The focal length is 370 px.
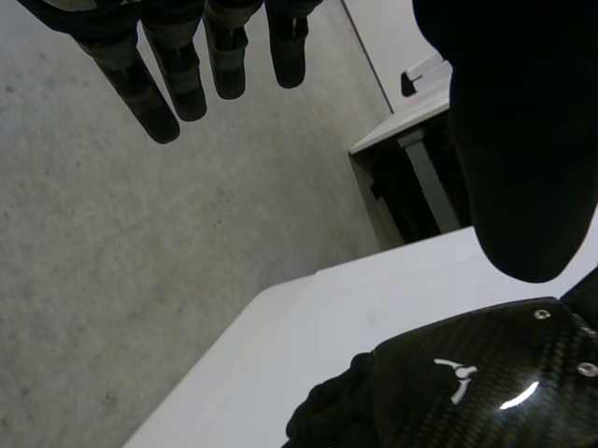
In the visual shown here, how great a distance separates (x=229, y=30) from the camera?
0.17m

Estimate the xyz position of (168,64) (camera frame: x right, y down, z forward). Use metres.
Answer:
(-0.060, -0.075, 0.168)

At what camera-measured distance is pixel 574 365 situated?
9.2cm

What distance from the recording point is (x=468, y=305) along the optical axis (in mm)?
473

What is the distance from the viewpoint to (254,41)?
1252 mm

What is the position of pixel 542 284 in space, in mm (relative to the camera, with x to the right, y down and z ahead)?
(292, 69, 439)

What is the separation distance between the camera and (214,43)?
0.17 m

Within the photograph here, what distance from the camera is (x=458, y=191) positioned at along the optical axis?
1530 mm

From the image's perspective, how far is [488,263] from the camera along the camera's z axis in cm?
54.1

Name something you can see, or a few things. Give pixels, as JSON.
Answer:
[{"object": "desk", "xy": [412, 121]}]

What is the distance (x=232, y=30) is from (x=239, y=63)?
2.2 centimetres

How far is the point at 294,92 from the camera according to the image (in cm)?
138.6
